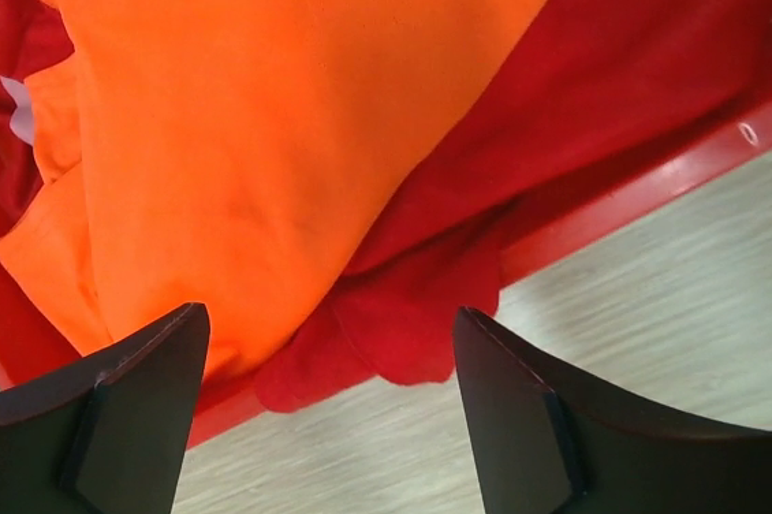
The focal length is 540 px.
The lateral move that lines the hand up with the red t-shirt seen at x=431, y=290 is 1.5 in right.
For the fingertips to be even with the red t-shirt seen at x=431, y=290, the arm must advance 1.3 in.
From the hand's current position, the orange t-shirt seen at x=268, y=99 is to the left.
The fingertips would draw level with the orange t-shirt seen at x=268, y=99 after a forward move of 3.6 in.
